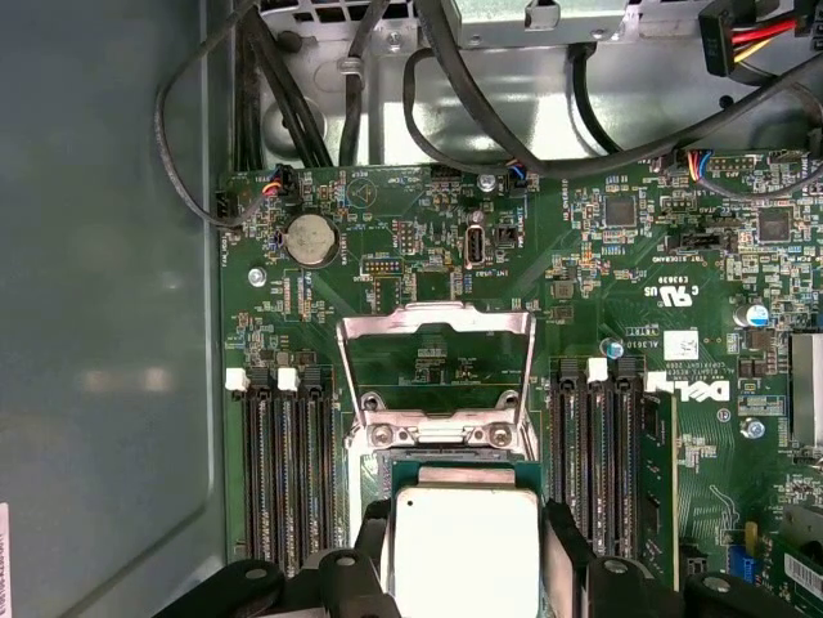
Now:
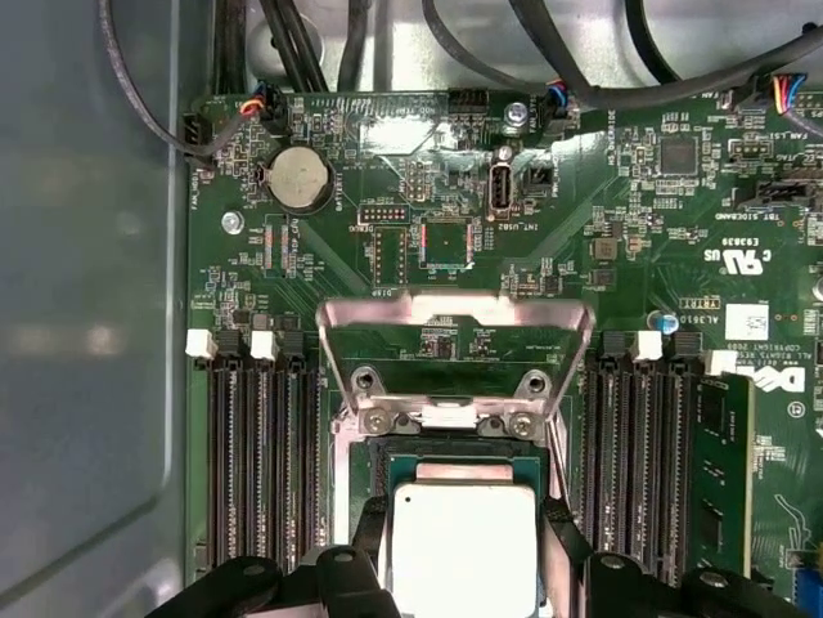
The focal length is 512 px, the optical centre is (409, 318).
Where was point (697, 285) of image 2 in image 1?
[640, 316]
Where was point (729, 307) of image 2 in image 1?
[666, 333]
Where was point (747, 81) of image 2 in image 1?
[670, 152]
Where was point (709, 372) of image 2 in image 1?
[646, 389]
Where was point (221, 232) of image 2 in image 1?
[248, 285]
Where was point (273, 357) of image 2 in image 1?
[296, 388]
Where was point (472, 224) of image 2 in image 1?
[454, 272]
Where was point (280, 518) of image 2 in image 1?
[305, 519]
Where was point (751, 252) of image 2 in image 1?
[682, 288]
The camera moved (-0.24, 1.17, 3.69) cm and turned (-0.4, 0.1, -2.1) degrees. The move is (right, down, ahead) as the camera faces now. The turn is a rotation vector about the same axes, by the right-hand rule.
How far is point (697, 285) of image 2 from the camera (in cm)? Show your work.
Same point in image 1: (640, 316)
Lens distortion: small
Corrected for the turn = (640, 316) rotated by (0.4, -0.1, 2.1) degrees = (639, 321)
Parallax in x = 639 - 697 = -58 px
Pixels from centre = 639 - 409 = 230 px
Depth = (focal length × move right - pixels from centre × move ahead) / parallax = (512 × (-0.24) - 230 × 3.69) / (-58) = (-122.88 - 848.7) / (-58) = -971.58 / (-58) = 16.8 cm
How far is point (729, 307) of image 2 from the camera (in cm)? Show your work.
Same point in image 1: (666, 333)
Lens distortion: small
Corrected for the turn = (666, 333) rotated by (0.4, -0.1, 2.1) degrees = (664, 339)
Parallax in x = 664 - 729 = -65 px
Pixels from centre = 664 - 409 = 255 px
Depth = (focal length × move right - pixels from centre × move ahead) / parallax = (512 × (-0.24) - 255 × 3.69) / (-65) = (-122.88 - 940.95) / (-65) = -1063.83 / (-65) = 16.4 cm
